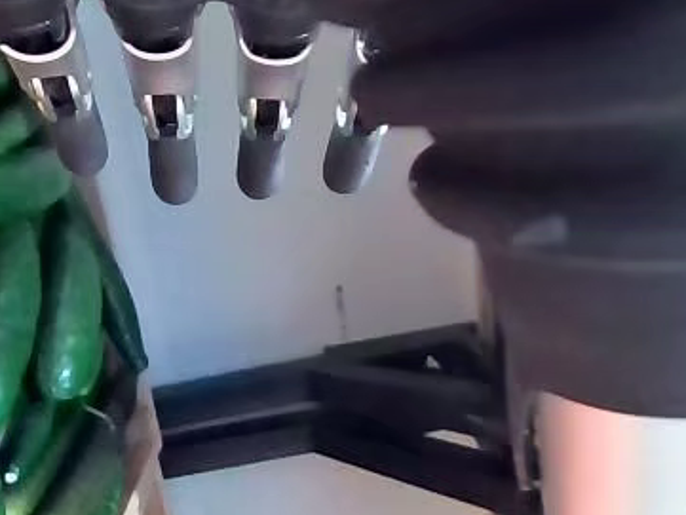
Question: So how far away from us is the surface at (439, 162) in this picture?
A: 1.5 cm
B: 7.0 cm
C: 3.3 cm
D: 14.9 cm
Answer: B: 7.0 cm

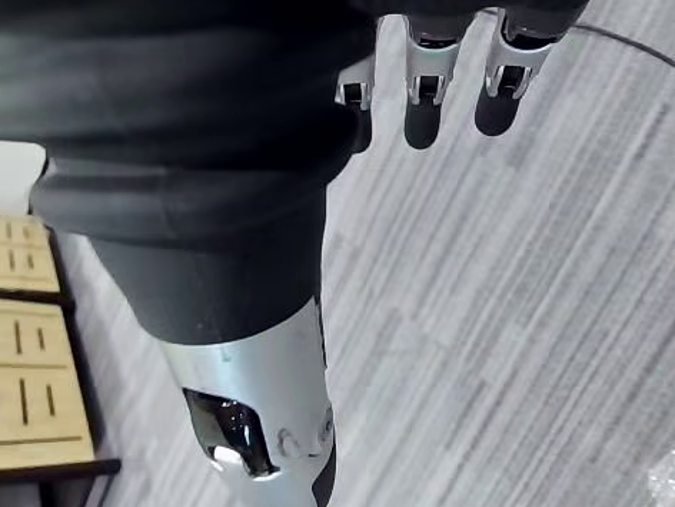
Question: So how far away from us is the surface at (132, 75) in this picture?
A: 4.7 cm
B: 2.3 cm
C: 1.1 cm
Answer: A: 4.7 cm

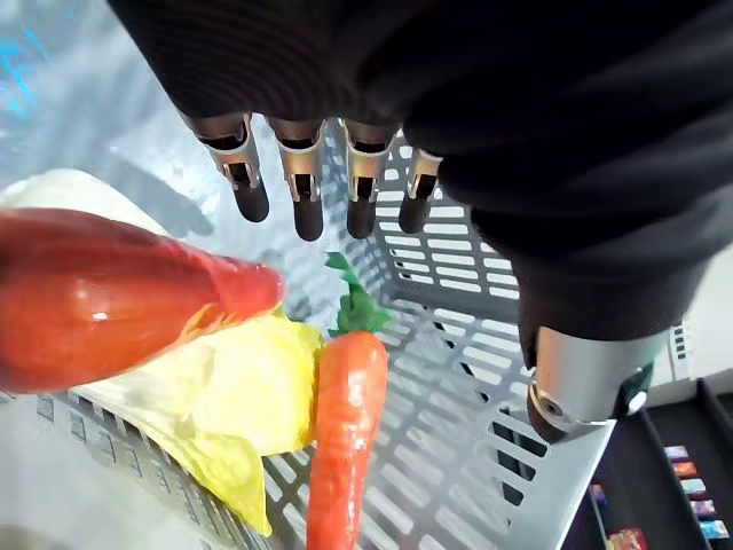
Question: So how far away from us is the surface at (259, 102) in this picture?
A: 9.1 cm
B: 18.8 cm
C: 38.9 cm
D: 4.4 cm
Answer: A: 9.1 cm

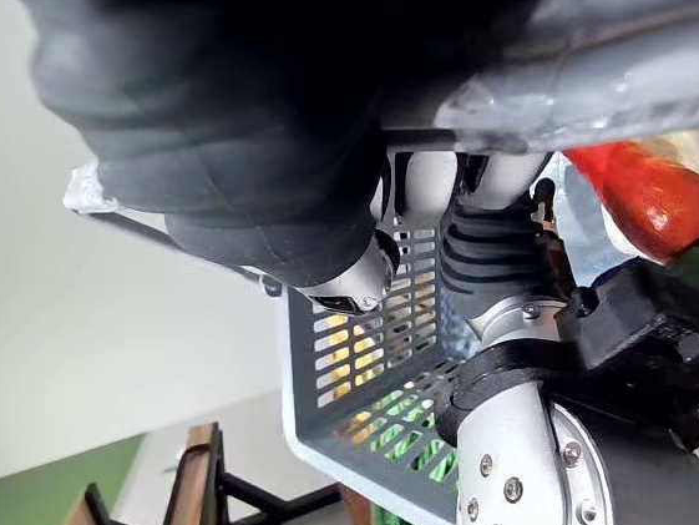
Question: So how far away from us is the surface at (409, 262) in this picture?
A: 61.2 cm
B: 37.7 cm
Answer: B: 37.7 cm

